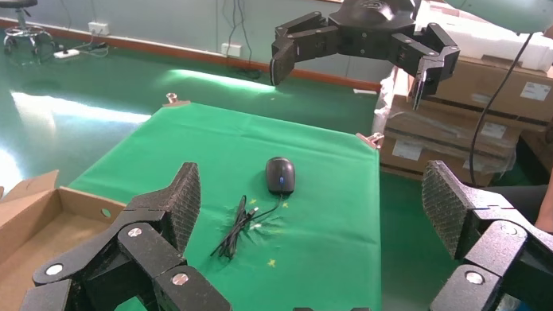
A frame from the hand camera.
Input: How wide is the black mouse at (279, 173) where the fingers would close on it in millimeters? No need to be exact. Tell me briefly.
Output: 57 mm or so.
